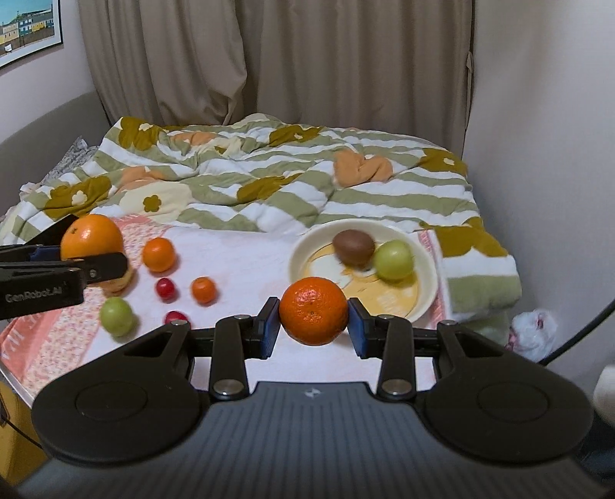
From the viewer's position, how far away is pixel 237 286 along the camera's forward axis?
38.5 cm

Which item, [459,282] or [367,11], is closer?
[459,282]

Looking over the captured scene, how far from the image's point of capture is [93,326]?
0.320 meters

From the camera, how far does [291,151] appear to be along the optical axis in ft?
3.653

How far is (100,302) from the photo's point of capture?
353mm

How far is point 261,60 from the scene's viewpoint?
3.964ft

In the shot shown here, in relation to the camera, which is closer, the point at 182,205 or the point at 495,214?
the point at 182,205

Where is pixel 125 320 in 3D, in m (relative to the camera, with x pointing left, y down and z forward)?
(0.238, 0.108, 0.302)

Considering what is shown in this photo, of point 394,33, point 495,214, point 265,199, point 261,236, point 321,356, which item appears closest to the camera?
point 321,356

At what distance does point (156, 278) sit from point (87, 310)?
0.136 meters

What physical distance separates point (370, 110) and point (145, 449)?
5.002 ft

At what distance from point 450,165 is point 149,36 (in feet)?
5.245

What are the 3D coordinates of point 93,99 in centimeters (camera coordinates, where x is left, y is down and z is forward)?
(133.4, -83.9, 123.5)

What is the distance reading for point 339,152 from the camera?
997mm

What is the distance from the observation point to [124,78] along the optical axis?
122.9 cm

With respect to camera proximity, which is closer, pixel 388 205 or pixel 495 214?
pixel 388 205

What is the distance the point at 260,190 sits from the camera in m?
0.869

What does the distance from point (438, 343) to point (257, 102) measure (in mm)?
1528

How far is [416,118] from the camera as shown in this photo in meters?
1.359

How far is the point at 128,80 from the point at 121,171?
0.772m

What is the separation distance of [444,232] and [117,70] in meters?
1.864

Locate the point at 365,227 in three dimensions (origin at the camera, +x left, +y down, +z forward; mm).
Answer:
(-84, -13, 432)

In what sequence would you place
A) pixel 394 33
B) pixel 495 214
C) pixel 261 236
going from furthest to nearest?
pixel 394 33
pixel 495 214
pixel 261 236
